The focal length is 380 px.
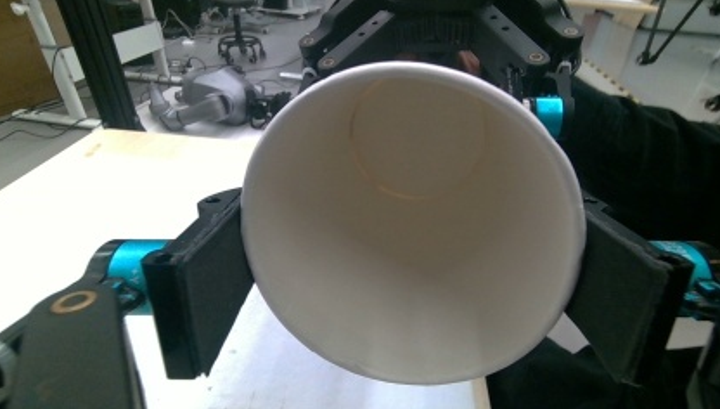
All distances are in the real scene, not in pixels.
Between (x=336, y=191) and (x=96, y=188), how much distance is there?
48.4cm

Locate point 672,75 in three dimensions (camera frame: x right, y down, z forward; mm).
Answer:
(2732, -1128, 3241)

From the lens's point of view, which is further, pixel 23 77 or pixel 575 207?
pixel 23 77

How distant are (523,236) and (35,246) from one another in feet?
1.573

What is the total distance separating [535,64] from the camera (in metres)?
0.139

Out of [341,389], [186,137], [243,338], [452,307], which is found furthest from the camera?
[186,137]

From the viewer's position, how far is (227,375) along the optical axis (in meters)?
0.290

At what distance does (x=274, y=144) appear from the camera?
88mm

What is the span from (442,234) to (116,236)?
0.404m

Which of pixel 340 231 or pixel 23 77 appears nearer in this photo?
pixel 340 231

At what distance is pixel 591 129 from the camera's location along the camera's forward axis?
10.46 inches

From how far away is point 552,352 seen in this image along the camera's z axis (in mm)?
374

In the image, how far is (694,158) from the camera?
0.925ft

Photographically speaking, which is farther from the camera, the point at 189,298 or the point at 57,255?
the point at 57,255

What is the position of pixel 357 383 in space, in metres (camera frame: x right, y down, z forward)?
(-0.002, 0.139, 0.290)

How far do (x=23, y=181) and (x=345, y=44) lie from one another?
1.750 feet

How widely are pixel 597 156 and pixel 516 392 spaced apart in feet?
0.720

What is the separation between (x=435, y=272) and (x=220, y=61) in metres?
3.180

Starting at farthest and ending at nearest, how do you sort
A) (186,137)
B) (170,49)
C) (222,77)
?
(170,49), (222,77), (186,137)

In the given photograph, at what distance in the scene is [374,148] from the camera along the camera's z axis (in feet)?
0.449

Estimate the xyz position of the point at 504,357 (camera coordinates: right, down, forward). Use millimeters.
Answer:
(34, 36, 88)

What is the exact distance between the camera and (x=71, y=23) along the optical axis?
106.1 cm

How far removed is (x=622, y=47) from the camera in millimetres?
3177
